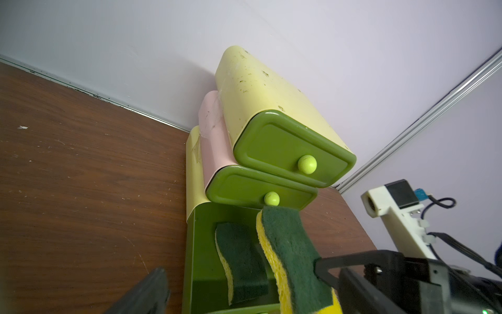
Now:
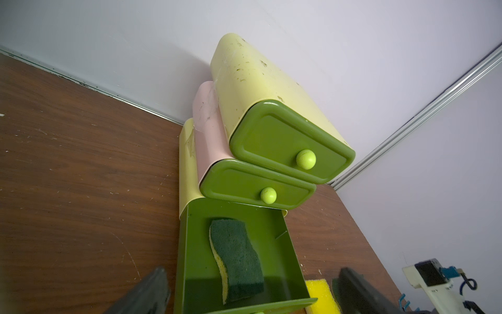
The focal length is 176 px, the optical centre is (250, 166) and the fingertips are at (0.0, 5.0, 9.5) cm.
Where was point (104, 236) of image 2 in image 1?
[117, 239]
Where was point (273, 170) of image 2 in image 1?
[276, 175]
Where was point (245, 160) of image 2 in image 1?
[248, 166]
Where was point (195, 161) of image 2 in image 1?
[201, 167]
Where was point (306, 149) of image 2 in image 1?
[307, 154]
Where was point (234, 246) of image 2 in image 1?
[239, 249]
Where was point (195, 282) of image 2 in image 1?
[202, 283]
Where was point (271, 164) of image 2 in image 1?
[274, 170]
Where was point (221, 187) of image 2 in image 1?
[226, 192]
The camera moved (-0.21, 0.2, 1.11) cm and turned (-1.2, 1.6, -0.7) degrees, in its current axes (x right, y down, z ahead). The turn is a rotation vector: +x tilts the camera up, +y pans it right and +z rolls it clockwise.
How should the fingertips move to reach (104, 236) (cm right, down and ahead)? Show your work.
Match in image 1: (117, 239)
Lens distortion: small
Without the rotation = (117, 239) rotated by (1.2, -1.6, 0.7) degrees = (109, 235)
Disparity in x = 109 − 104 = 5 px, too small to triangulate
Depth ≈ 21.6 cm
Right of the camera ≈ -18.0 cm
Down from the camera ≈ 8.0 cm
From the fingertips = (right, down, depth) − fingertips = (-18.0, 8.0, 21.6) − (0.0, 5.0, 9.5) = (-18.0, 3.0, 12.1) cm
Would closing now pinch that exact spot? no
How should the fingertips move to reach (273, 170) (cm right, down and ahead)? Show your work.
Match in image 1: (276, 175)
Lens distortion: small
Without the rotation = (276, 175) rotated by (1.2, -1.6, 0.7) degrees = (271, 172)
Disparity in x = 271 − 273 = -2 px, too small to triangulate
Depth ≈ 24.0 cm
Right of the camera = (x − centre x) × depth / focal length = (273 − 250) × 24.0 / 176 = 3.1 cm
Down from the camera = (y − centre y) × depth / focal length = (170 − 166) × 24.0 / 176 = 0.5 cm
From the fingertips = (right, down, depth) − fingertips = (3.1, 0.5, 24.0) − (0.0, 5.0, 9.5) = (3.1, -4.5, 14.5) cm
Would closing now pinch that exact spot? no
